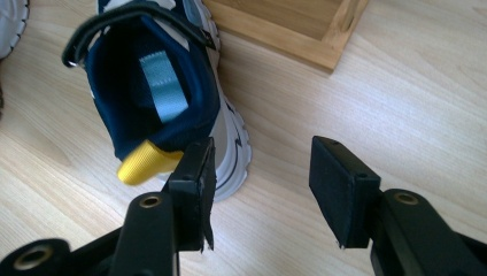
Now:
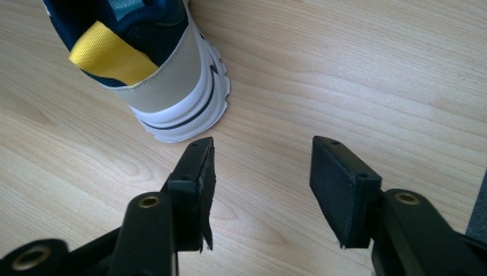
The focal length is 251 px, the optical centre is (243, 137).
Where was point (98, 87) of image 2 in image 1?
hidden
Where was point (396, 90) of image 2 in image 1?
[413, 178]
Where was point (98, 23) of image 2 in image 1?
[145, 142]
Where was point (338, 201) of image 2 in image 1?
on the gripper
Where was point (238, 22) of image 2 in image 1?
[263, 90]
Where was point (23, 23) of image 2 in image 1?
[57, 65]
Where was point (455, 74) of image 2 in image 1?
[471, 170]
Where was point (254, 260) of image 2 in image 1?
out of view
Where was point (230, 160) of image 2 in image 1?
[245, 228]
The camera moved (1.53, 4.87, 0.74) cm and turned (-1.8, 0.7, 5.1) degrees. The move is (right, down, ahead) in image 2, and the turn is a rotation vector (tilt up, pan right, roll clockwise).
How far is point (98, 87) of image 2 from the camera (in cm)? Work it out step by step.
Match in image 1: hidden, so can't triangulate
Depth by eye ≈ 22.6 cm
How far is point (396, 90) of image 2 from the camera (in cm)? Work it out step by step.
Match in image 1: (413, 178)
Lens distortion: small
Without the rotation = (413, 178) rotated by (1.8, -0.7, -5.1) degrees = (411, 155)
Disparity in y = 155 - 90 = 65 px
Pixels from centre = 155 - 137 = 18 px
Depth = (focal length · move down - pixels from centre · move ahead) / disparity = (251 · 4.87 - 18 · 0.74) / 65 = (1222.37 - 13.32) / 65 = 1209.05 / 65 = 18.6 cm
